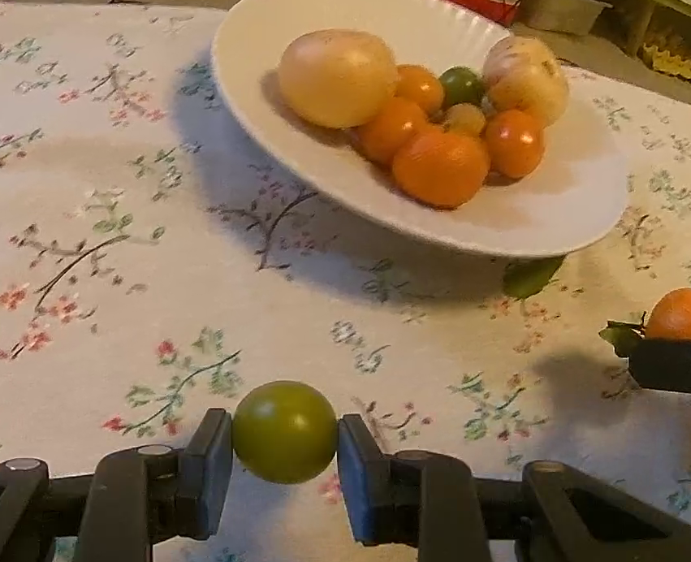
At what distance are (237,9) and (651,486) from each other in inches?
11.26

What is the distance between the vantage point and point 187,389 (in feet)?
0.64

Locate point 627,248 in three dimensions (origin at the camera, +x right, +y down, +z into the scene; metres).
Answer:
(0.153, -0.017, 0.302)

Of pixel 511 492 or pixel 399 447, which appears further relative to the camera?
pixel 399 447

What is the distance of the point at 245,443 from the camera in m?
0.15

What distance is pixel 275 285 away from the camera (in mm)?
232

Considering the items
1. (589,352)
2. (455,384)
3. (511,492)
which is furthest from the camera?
(589,352)

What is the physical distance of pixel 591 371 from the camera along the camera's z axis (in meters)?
0.25

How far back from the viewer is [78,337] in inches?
7.59

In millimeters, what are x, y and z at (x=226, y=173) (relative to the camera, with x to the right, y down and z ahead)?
(-49, -45, 247)

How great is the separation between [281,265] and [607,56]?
1.31 metres

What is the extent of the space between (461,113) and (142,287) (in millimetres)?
175

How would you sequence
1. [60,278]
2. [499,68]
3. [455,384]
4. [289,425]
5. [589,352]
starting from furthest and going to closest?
[499,68] > [589,352] > [455,384] > [60,278] > [289,425]

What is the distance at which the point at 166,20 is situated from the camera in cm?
31.9

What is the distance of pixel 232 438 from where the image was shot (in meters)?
0.15

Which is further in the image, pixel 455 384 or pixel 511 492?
pixel 455 384

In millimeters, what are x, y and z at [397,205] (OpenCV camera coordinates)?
(20, -29, 232)

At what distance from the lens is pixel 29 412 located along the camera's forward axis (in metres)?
0.17

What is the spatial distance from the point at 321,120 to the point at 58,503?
0.20 metres

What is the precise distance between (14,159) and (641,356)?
25.7cm

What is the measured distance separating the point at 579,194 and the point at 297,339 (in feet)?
0.50

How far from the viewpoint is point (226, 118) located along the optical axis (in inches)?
10.58

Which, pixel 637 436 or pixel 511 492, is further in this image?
pixel 637 436
